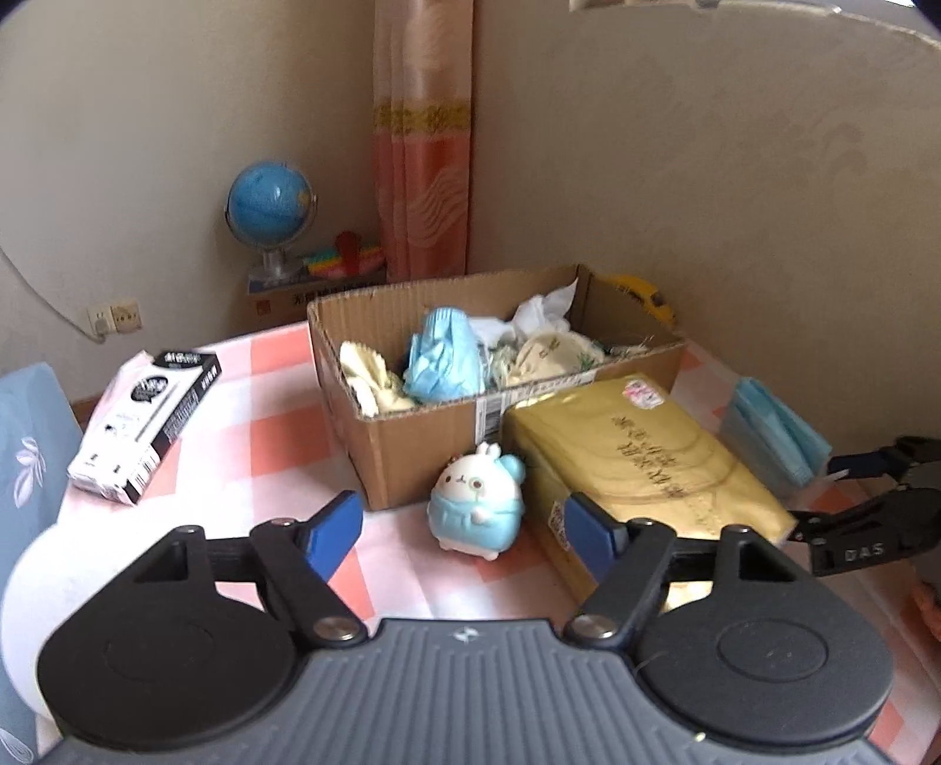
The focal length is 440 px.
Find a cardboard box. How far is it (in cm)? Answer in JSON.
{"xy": [412, 435], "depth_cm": 20.6}
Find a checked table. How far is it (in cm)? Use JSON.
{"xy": [277, 423], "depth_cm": 29.2}
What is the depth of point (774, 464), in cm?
21.5
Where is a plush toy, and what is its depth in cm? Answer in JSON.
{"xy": [477, 506], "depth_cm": 18.8}
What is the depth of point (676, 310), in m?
0.42
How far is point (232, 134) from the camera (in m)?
0.83
